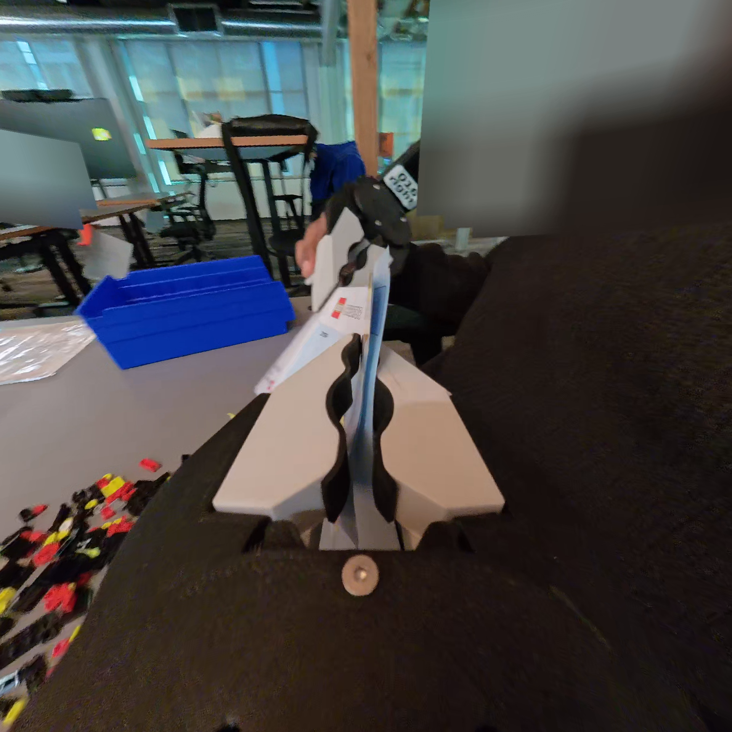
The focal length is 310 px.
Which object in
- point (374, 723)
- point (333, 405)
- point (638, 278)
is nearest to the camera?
point (374, 723)

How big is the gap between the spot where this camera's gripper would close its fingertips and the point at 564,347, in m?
0.141

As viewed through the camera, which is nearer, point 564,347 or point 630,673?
point 630,673

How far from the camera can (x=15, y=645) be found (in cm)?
19.9

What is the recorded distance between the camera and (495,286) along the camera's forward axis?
0.294m

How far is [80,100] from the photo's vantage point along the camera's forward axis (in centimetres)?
425.6

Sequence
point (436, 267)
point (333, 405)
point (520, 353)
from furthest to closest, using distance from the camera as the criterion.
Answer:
point (436, 267)
point (520, 353)
point (333, 405)

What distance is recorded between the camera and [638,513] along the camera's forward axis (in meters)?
0.149

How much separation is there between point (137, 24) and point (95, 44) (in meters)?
0.919

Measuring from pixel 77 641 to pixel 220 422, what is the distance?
35.7 centimetres

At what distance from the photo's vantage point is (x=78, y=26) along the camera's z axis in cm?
433.9

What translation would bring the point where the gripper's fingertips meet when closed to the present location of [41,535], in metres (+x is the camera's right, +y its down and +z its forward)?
(-0.272, 0.157, 0.104)

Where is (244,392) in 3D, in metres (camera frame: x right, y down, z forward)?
(-0.168, 0.037, 0.424)

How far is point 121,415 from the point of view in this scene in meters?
0.391

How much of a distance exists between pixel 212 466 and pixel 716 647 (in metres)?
0.201

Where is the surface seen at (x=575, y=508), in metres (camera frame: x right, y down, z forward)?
(0.114, 0.077, 0.167)

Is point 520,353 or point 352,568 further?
point 520,353

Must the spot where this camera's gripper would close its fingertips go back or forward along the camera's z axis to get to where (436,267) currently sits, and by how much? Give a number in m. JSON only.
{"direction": "forward", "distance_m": 0.242}

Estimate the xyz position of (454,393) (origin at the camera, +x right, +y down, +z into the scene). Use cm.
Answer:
(7.4, 2.3, 25.8)

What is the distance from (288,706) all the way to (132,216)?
486.1 centimetres

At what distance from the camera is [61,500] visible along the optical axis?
29.2 cm

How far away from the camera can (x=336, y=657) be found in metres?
0.042

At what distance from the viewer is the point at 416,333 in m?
0.464

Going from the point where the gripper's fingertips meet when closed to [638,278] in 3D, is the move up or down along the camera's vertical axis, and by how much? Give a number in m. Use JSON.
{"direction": "up", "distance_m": 0.034}

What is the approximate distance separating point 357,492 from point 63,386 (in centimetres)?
47.5

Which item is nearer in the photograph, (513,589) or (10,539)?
(513,589)

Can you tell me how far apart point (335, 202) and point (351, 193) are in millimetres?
27
